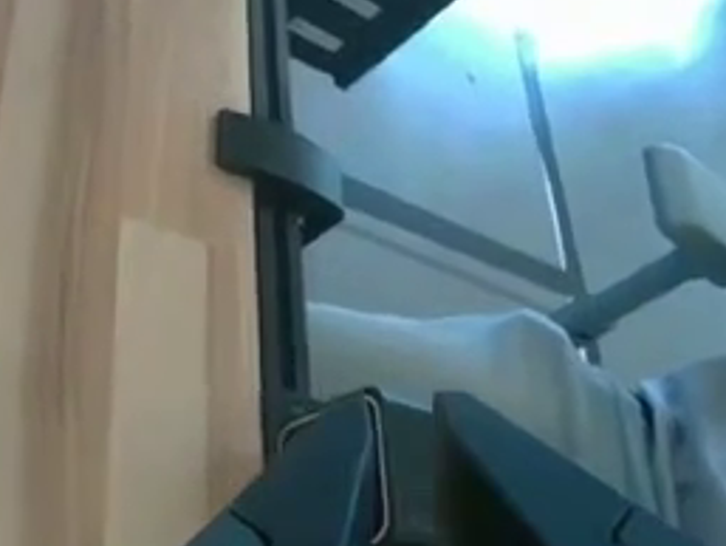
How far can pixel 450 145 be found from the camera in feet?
6.615

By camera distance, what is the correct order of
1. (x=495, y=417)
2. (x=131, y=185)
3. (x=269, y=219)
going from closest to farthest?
(x=495, y=417) → (x=131, y=185) → (x=269, y=219)

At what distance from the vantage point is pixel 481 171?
2050 mm

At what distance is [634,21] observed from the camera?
123.06 inches

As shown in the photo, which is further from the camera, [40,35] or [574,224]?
[574,224]

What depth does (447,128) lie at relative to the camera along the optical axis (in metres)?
2.038

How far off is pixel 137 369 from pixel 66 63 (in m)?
0.112

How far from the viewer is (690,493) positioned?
26.24 inches

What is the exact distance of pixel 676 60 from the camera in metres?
3.201

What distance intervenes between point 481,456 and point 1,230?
8.50 inches

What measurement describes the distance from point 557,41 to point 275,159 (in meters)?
2.450

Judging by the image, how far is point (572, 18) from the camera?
110.20 inches

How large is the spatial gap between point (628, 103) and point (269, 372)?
265.7 centimetres

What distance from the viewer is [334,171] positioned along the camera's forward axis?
0.367 m

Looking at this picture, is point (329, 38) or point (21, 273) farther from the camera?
point (329, 38)

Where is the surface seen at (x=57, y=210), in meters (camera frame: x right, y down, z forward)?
(-0.095, -0.019, 0.280)

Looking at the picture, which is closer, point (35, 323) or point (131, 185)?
point (35, 323)

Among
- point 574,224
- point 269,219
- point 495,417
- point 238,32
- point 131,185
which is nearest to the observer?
point 495,417

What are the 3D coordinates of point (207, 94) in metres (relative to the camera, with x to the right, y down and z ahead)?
(-0.060, -0.068, 0.349)

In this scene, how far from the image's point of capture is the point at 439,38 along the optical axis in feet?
7.200

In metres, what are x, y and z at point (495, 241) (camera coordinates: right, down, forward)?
(0.278, -0.066, 1.959)

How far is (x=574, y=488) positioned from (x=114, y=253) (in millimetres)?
231

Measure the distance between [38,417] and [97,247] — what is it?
0.199 feet
